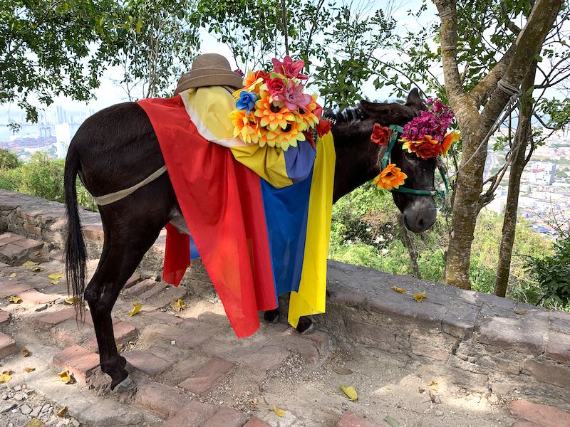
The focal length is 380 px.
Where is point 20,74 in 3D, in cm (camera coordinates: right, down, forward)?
(-441, -232, 628)

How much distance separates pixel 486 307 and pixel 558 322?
368 millimetres

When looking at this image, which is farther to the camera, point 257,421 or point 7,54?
point 7,54

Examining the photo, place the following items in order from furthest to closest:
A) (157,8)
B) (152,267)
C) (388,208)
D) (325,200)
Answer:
(388,208) → (157,8) → (152,267) → (325,200)

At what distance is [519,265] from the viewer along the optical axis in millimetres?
8414

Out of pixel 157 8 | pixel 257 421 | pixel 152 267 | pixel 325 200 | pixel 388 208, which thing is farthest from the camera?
pixel 388 208

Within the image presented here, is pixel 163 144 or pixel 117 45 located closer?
pixel 163 144

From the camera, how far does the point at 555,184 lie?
34.5 feet

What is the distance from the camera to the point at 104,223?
84.2 inches

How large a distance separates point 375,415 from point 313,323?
813mm

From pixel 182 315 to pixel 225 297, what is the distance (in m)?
1.09

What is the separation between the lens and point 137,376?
6.92 ft

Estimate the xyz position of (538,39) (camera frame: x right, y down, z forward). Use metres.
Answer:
(1.77, -1.21, 2.63)

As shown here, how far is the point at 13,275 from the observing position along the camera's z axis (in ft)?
11.6

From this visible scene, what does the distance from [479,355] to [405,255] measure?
6.82 m

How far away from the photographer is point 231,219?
1996 mm

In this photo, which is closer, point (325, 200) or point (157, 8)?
point (325, 200)

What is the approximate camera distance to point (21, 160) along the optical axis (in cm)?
1230

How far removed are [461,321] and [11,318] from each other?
9.98 feet

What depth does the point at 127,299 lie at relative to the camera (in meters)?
3.14

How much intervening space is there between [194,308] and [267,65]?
3.53m

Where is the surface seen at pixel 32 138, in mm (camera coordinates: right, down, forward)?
(-11572, -3444, 17281)

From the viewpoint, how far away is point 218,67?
2.20 meters
